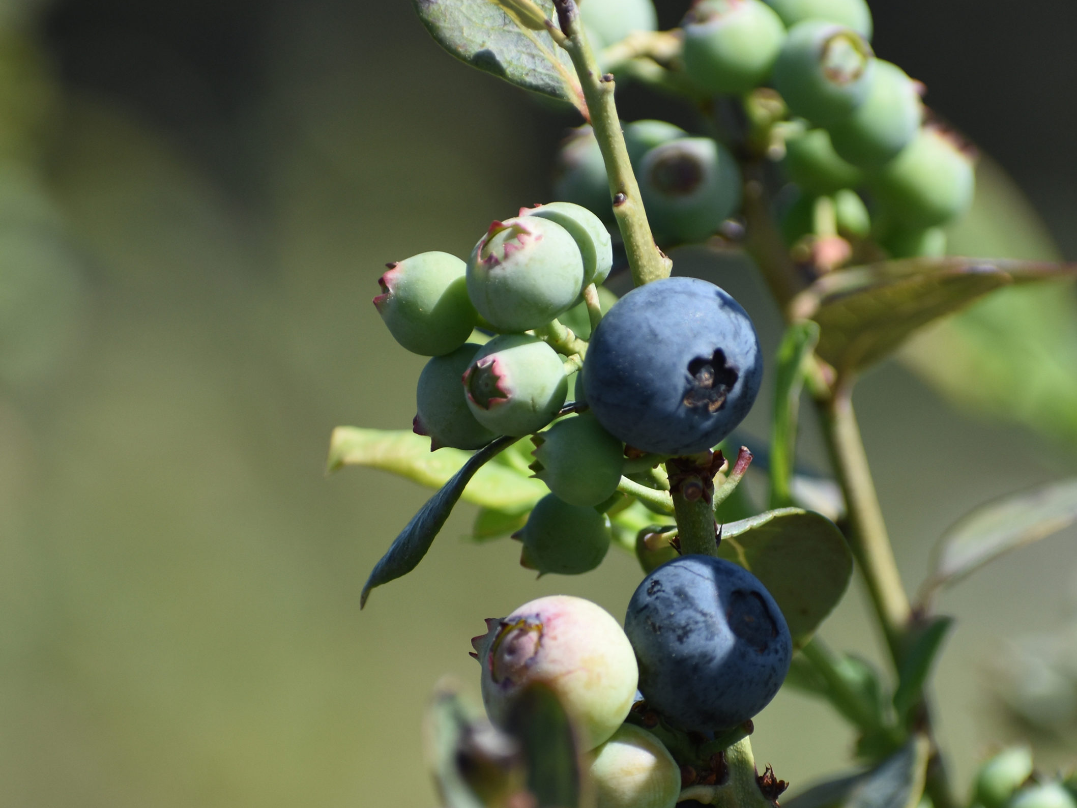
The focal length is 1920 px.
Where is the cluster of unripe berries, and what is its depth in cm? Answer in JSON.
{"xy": [815, 131], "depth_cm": 20.3}
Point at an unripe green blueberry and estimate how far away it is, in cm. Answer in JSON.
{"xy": [560, 662], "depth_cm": 14.0}
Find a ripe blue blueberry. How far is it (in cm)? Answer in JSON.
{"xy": [673, 367], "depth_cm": 14.4}
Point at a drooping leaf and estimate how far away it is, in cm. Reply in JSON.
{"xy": [903, 300], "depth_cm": 20.1}
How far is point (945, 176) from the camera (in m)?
0.21
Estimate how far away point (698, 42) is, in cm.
19.5
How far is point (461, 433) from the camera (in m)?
0.16
